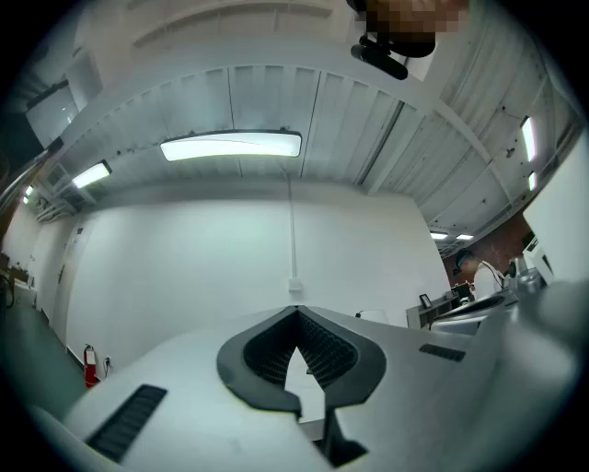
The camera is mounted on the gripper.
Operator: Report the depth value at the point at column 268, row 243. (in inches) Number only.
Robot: 44.3
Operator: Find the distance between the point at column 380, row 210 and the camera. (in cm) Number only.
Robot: 149.2
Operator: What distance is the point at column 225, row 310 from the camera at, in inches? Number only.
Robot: 33.3
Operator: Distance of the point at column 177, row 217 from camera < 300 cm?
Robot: Yep.
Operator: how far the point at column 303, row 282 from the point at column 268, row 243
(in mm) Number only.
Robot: 417
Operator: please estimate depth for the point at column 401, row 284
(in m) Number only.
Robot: 1.077
